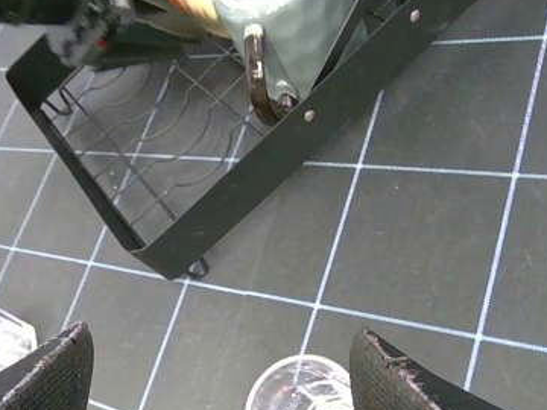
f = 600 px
In this picture, the rack located at (164, 146) is left of the gripper or right? Tell me briefly.
left
How far forward is the rack located at (164, 146), measured from the fingertips along where the gripper points? In mm, please. A rough figure will do. Tell me briefly.
I'd say 339 mm.
